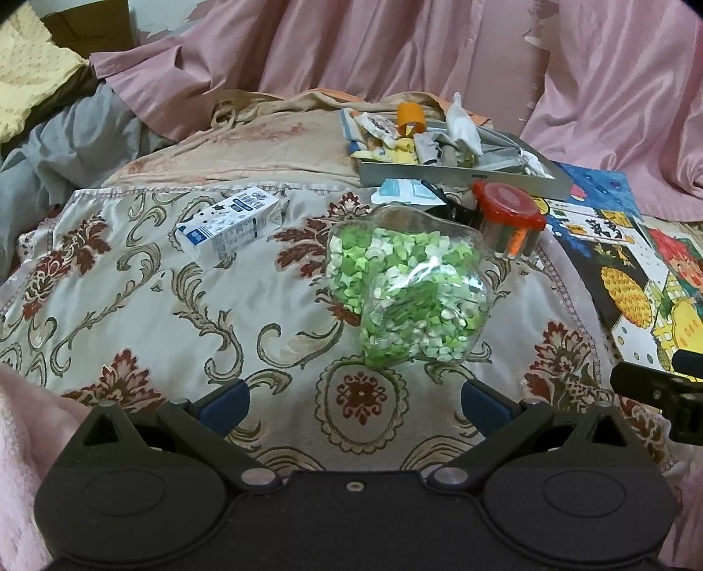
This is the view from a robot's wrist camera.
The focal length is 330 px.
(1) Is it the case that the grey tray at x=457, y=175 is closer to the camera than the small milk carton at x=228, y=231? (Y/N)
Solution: N.
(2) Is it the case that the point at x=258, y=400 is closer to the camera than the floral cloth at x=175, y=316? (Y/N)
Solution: Y.
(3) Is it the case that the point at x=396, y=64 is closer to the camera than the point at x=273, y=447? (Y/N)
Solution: N.
